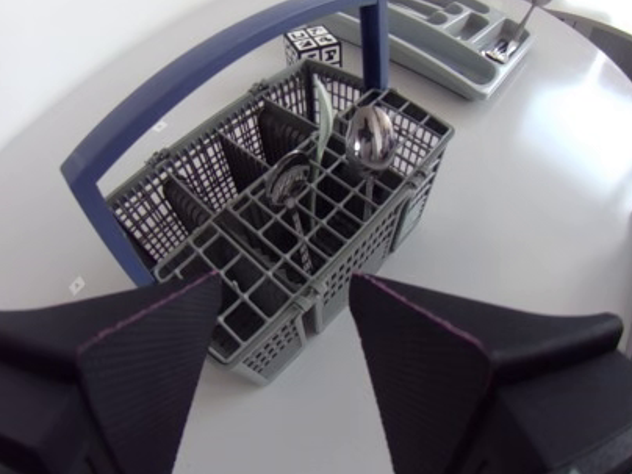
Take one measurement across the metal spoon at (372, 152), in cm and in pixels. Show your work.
Actual size ≈ 2.9 cm
Edges: (346, 139), (390, 162)
Size in pixels = √((390 - 346)² + (162 - 139)²) = 50 px
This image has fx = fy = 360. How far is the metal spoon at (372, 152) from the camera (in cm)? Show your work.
Depth = focal length · actual size / size in pixels = 360 · 2.9 / 50 = 20.9 cm
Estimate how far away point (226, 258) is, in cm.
20.2
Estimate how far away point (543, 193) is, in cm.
32.4
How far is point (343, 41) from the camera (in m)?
0.530
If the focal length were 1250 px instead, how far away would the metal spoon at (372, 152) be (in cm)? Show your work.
Depth = focal length · actual size / size in pixels = 1250 · 2.9 / 50 = 72.5 cm
